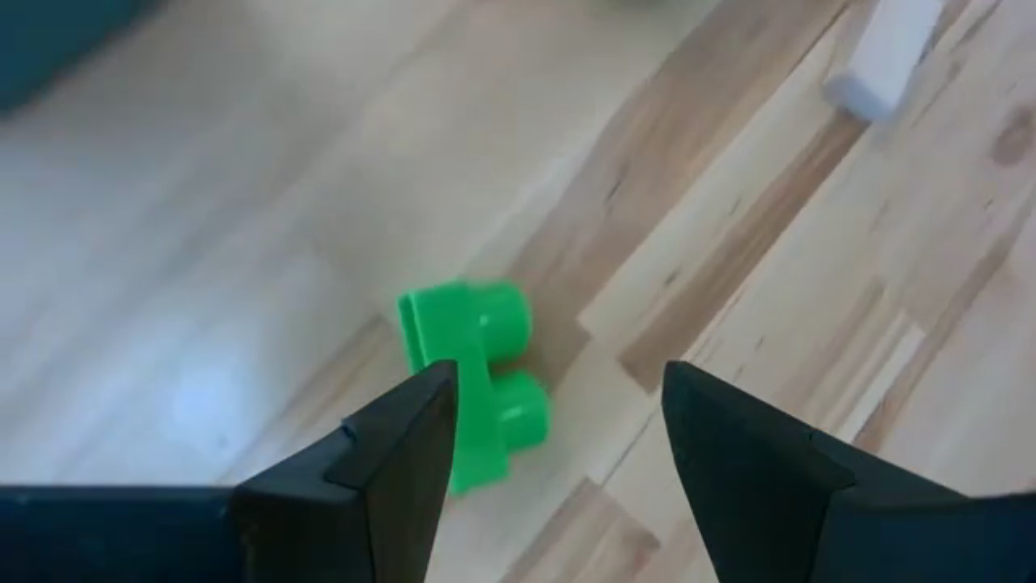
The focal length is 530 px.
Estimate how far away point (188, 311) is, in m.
0.17
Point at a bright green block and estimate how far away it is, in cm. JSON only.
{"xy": [465, 321], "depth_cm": 16.4}
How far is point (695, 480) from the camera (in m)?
0.09
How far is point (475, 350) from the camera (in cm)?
16.5
